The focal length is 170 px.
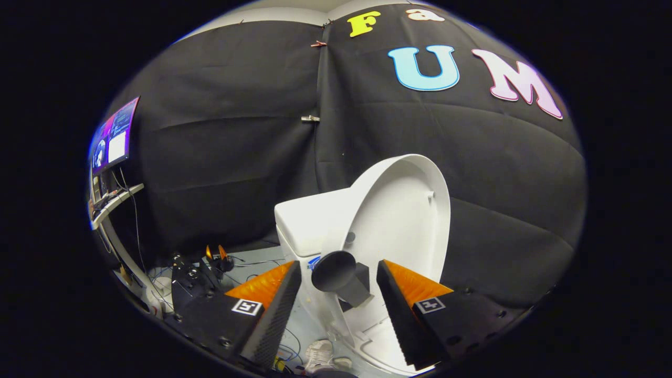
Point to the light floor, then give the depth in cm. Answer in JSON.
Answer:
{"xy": [252, 270], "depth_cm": 87.8}

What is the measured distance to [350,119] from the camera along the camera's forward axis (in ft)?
2.920

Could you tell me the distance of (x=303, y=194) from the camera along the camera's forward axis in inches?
41.69

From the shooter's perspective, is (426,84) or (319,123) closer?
(426,84)

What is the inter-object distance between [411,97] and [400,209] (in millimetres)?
637

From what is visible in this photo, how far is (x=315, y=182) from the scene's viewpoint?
1.085 m

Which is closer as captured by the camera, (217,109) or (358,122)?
(217,109)

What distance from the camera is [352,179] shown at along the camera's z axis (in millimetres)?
983

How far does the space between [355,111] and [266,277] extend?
3.188 ft

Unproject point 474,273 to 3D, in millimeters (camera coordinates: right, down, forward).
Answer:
(563, 375, 479)

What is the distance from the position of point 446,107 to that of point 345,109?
60.0 centimetres

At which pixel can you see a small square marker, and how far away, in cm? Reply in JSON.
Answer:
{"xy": [247, 307], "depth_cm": 5.9}

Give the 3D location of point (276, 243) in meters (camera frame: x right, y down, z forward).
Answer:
(-0.450, 0.381, 1.104)

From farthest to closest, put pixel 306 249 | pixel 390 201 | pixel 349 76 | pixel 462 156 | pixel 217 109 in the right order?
pixel 349 76 → pixel 217 109 → pixel 462 156 → pixel 390 201 → pixel 306 249

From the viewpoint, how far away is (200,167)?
629 millimetres

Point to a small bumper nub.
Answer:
(430, 197)

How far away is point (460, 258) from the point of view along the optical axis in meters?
0.539

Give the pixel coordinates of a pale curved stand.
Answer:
(119, 247)

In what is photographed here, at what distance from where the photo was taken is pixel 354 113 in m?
0.856

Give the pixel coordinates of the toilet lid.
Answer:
[399, 215]

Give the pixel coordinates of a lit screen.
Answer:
[113, 136]

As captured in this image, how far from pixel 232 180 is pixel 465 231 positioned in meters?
1.092

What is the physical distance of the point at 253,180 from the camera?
0.836 m
